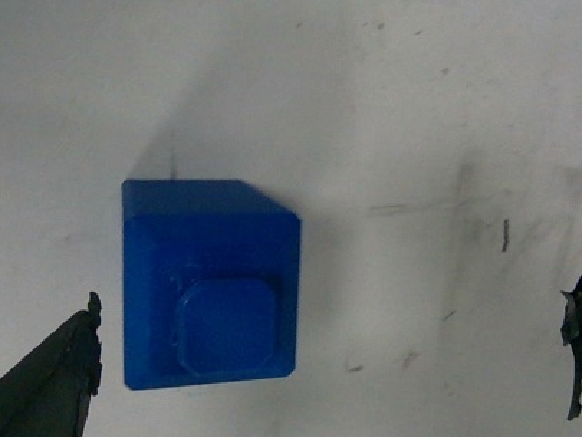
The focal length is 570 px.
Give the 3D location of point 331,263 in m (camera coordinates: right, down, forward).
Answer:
(0.016, 0.018, 0.231)

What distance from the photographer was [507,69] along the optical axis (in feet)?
0.783

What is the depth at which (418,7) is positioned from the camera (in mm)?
221

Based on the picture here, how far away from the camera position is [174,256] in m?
0.134

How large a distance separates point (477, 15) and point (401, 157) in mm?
65

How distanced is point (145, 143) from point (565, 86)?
180 mm

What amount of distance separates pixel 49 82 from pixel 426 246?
0.159 meters

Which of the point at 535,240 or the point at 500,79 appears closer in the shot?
the point at 500,79

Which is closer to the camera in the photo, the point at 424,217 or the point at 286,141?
the point at 286,141

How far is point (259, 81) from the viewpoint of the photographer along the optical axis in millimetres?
207

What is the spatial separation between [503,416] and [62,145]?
0.227 metres

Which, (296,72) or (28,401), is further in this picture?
(296,72)

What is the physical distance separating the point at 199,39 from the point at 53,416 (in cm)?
14.6

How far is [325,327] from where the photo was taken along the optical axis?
9.31 inches

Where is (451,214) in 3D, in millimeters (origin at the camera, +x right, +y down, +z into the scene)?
(67, -2, 244)

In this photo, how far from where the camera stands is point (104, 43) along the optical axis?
0.187 m

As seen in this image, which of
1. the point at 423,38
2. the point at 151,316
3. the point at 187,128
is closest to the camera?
the point at 151,316

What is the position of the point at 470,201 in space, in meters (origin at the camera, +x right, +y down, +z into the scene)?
(0.076, -0.007, 0.246)

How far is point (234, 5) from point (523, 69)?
0.126m

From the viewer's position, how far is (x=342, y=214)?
22.8 centimetres

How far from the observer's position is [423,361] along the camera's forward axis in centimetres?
25.4

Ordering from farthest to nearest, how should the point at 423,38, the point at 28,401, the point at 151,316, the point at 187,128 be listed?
the point at 423,38
the point at 187,128
the point at 151,316
the point at 28,401

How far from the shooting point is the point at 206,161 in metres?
0.206
